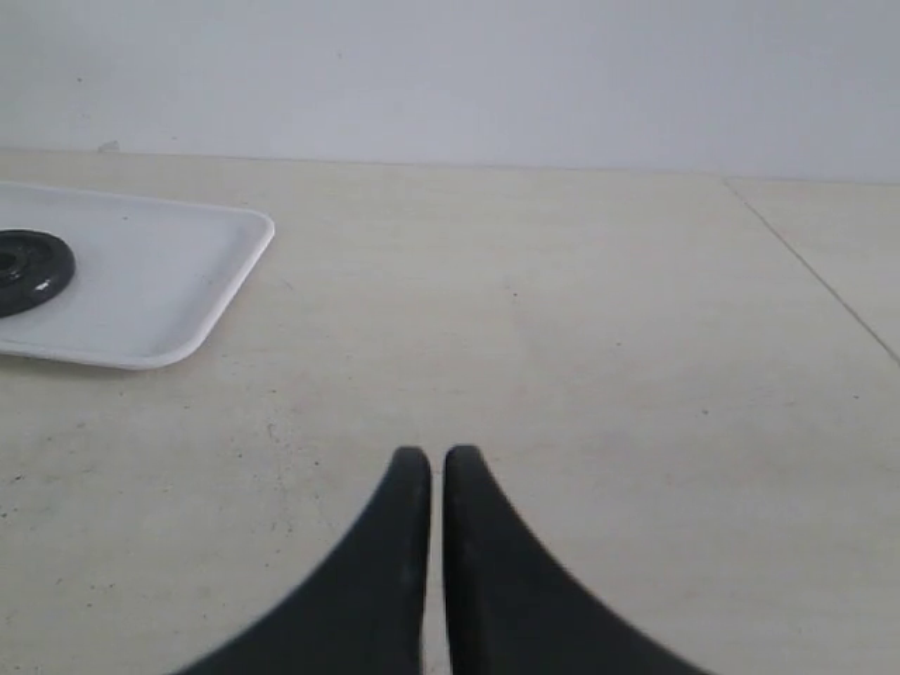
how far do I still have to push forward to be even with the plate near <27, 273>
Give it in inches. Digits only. 12.7
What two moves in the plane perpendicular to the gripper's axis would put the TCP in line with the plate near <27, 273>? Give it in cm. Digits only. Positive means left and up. [+26.0, -6.2]
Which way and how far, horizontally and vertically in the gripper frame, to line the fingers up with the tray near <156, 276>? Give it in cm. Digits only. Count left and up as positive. [+19.3, -7.3]
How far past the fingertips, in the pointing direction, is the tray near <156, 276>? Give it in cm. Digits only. 35.1
